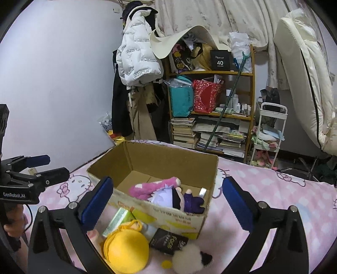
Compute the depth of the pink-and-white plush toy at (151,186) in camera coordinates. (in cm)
25.8
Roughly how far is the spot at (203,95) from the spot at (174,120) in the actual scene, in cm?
33.2
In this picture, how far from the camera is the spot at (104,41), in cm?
93.5
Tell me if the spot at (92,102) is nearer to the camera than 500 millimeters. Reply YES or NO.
NO
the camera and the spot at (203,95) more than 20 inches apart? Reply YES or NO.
YES
